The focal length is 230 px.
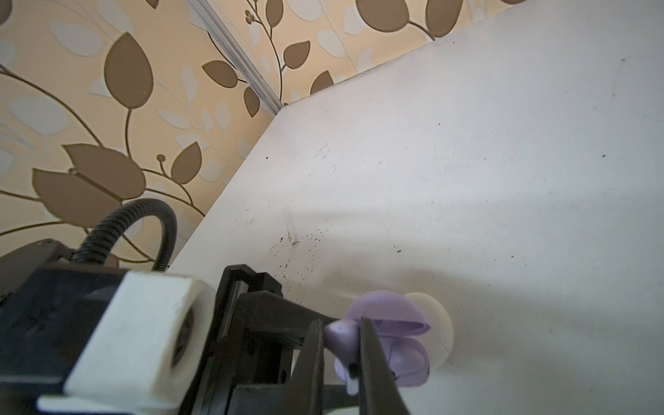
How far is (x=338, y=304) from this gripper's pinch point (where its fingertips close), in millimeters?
148

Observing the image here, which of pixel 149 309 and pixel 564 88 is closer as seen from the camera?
pixel 149 309

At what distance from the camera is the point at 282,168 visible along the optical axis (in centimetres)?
49.4

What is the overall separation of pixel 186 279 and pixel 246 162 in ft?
2.008

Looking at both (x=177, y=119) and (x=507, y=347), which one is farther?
(x=177, y=119)

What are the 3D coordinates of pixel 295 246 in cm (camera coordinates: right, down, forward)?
(-5.7, 5.6, 32.3)

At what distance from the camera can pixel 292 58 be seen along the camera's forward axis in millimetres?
652

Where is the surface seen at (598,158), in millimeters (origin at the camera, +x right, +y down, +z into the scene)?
(217, -35, 192)

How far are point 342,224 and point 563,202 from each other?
209mm

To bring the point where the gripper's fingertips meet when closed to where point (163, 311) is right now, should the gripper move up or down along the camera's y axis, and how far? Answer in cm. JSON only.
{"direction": "up", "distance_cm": 2.1}

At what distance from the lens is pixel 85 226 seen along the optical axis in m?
0.452

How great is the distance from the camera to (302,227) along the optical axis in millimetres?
339

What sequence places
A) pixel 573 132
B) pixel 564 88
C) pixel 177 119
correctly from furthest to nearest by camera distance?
pixel 177 119
pixel 564 88
pixel 573 132

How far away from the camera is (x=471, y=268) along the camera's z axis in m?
0.193

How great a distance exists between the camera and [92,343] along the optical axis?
0.063m

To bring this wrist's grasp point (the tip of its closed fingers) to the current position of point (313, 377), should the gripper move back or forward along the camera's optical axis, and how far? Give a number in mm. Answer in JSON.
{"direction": "back", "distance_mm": 28}

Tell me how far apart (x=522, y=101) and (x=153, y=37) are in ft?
2.458

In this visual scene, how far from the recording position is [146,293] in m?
0.070

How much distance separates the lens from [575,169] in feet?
0.642

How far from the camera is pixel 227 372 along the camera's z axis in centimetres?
12.1

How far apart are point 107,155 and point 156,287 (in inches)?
23.43

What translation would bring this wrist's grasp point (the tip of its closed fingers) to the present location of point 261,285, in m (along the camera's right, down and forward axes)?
(-0.054, 0.004, 0.072)

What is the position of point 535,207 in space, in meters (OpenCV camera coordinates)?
(0.166, 0.004, 0.194)

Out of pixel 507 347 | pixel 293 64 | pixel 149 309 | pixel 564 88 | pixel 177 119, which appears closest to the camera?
pixel 149 309

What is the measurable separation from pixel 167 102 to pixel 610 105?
0.767 meters

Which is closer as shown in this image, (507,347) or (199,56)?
(507,347)

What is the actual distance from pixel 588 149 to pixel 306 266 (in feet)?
0.965
